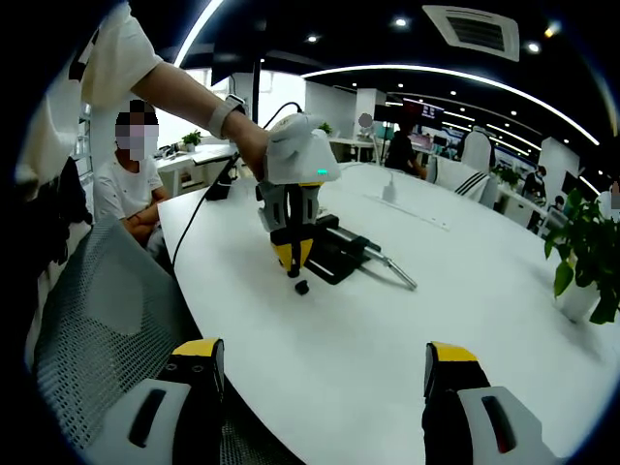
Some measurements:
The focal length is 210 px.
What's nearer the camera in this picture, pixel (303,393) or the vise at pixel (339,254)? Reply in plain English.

That's pixel (303,393).

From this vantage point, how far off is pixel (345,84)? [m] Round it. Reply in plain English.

Maybe 4.57 m.

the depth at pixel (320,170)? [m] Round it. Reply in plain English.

0.19 m from the camera.

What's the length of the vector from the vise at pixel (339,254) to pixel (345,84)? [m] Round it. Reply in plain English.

It's about 6.40 m.

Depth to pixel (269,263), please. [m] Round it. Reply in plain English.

It's roughly 0.32 m from the lens.

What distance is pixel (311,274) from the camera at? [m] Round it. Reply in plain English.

Roughly 0.30 m.

